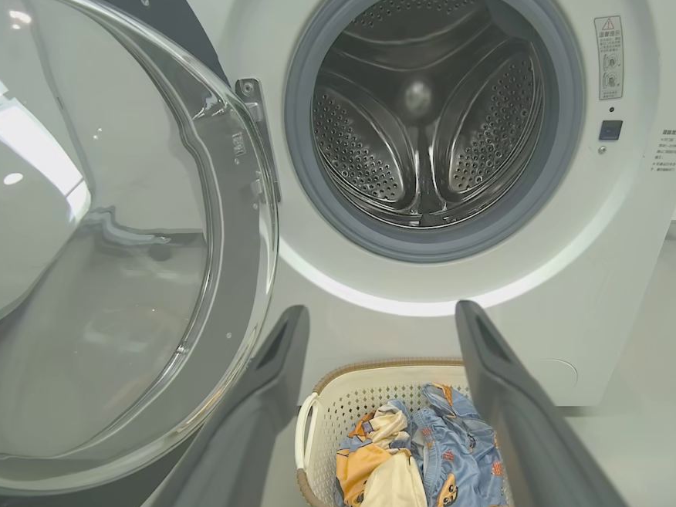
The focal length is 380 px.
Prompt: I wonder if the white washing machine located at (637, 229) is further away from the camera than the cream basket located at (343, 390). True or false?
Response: False.

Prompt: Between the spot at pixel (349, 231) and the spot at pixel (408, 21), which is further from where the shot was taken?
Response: The spot at pixel (408, 21).

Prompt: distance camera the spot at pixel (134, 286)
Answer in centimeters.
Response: Around 28.9 cm.

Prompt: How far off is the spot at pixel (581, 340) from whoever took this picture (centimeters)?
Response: Around 49.8 cm.

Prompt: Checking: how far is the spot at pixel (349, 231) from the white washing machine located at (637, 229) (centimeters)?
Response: Around 34.7 cm.

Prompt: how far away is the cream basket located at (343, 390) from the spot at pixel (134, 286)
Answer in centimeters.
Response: Around 34.4 cm.

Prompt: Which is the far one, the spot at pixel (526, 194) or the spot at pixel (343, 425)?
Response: The spot at pixel (343, 425).

